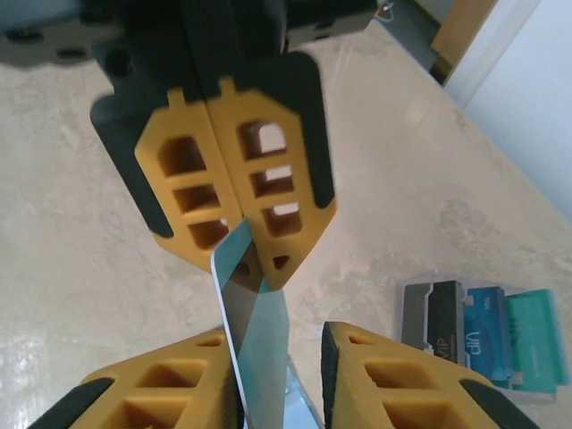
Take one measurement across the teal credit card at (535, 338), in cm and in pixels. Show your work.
True size ≈ 9.2 cm
Opposite edges: (531, 390), (540, 290)
Size in pixels = √((540 - 531)² + (390 - 290)²) = 100 px
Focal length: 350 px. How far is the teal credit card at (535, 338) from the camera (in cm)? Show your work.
Depth = focal length × true size / size in pixels = 350 × 9.2 / 100 = 32.2 cm
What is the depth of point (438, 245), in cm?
43.9
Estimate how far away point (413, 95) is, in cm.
60.8
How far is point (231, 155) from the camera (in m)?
0.083
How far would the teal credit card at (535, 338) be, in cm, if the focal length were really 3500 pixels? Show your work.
Depth = focal length × true size / size in pixels = 3500 × 9.2 / 100 = 322.0 cm
